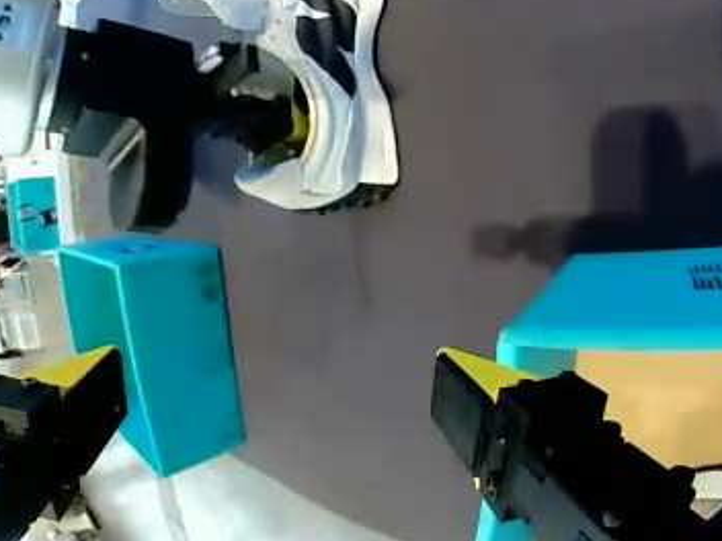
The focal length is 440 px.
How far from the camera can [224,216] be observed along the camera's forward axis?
1.674 feet

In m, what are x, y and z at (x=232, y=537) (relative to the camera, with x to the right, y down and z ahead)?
(-0.811, 2.028, 2.676)

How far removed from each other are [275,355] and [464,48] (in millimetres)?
383

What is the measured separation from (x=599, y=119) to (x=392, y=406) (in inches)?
11.78

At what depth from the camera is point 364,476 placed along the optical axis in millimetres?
444

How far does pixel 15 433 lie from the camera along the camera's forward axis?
0.053m

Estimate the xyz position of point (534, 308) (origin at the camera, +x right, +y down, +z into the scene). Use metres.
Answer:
(0.079, 0.019, 0.187)

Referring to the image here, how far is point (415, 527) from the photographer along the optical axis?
410 mm

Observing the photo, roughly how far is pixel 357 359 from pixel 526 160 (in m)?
0.239

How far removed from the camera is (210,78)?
218mm

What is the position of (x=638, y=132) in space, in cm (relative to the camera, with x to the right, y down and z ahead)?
(18.2, -7.5, 22.5)

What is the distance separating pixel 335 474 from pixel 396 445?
0.116 m

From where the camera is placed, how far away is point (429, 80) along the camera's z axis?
309mm

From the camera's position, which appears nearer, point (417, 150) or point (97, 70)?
point (97, 70)

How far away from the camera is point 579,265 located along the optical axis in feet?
0.797

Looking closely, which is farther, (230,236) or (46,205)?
(46,205)

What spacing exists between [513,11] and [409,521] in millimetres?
478

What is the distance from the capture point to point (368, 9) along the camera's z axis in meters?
0.307

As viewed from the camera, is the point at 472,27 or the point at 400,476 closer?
the point at 472,27

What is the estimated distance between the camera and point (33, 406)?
56 mm

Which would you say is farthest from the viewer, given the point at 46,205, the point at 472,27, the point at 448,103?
the point at 46,205

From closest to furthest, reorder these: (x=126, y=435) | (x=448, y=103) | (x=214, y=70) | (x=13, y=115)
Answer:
(x=13, y=115) < (x=214, y=70) < (x=448, y=103) < (x=126, y=435)

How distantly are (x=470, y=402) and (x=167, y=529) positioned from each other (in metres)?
5.000
